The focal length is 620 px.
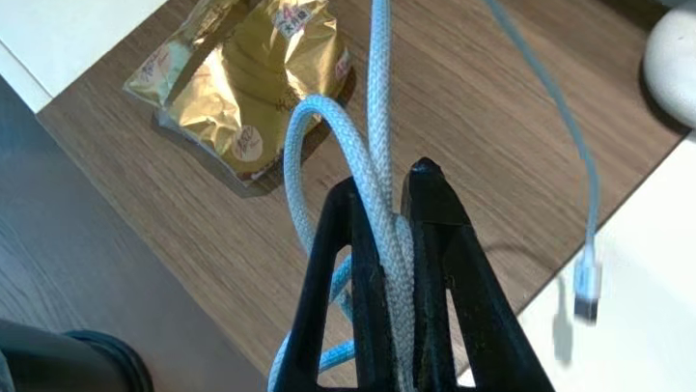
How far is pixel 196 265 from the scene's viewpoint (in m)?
0.432

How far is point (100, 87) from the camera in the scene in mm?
494

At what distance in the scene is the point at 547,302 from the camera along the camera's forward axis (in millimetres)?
390

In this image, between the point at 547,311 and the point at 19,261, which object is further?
the point at 19,261

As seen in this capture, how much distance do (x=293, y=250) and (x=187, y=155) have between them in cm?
11.3

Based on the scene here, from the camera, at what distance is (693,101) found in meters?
0.397

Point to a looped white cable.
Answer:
(379, 59)

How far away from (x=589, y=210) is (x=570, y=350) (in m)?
0.091

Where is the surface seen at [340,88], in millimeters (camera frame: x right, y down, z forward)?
(-6, -75, 439)

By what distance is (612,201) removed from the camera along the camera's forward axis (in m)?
0.409

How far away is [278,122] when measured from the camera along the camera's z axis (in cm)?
41.9

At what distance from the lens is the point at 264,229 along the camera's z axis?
0.433 m

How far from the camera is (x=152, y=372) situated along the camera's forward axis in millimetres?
825

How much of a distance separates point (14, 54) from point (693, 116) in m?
0.516

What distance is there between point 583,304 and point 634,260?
4.5 centimetres

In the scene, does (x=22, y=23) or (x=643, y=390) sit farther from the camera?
(x=22, y=23)

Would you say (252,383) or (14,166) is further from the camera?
(14,166)

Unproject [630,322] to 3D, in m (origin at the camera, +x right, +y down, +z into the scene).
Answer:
(0.174, 0.078, 0.380)
